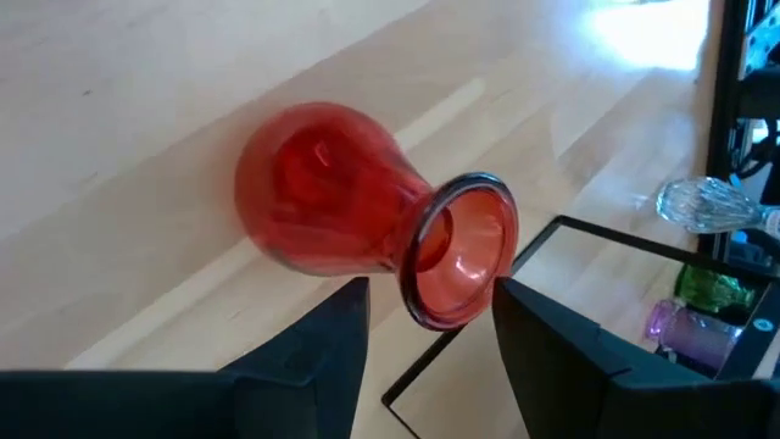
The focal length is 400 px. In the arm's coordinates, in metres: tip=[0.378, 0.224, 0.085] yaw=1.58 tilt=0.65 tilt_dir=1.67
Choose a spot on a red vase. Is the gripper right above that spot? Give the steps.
Red vase: pixel (343, 212)
Where the gripper would land: (429, 292)
Offset right in the picture: about -0.006 m
Offset up in the picture: about 0.016 m
Picture right, in the arm's axes = (cos(yaw), sin(yaw)) = (cos(1.58), sin(1.58)) = (-0.009, 1.000)
Picture up, in the arm's axes = (-sin(yaw), cos(yaw)) = (-1.000, -0.009)
Move = offset right * picture right + offset up * picture up = -0.006 * (-0.009, 1.000) + 0.016 * (-1.000, -0.009) = (-0.016, -0.006) m
Target = tip + move = (0.378, 0.224) + (-0.016, -0.006) = (0.362, 0.218) m
Distance to move = sqrt((-0.016)^2 + (-0.006)^2) = 0.017 m
Lined up (within 0.02 m)? 0.017 < 0.02, so yes
